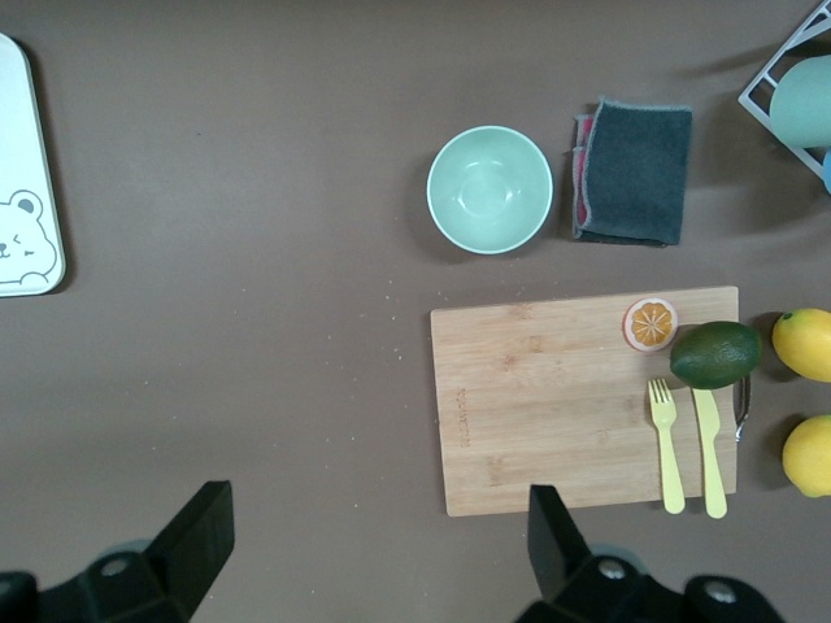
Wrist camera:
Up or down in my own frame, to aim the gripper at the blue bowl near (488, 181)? up
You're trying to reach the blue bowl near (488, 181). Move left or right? right
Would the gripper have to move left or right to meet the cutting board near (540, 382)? right
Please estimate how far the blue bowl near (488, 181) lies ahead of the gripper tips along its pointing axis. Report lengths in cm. 36.5
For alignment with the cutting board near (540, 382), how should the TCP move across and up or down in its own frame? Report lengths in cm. right 14.6, down 5.8
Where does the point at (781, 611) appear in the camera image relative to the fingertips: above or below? below
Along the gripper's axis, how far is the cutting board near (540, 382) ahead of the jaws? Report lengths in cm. 37.4
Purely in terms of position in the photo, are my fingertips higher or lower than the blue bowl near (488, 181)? lower
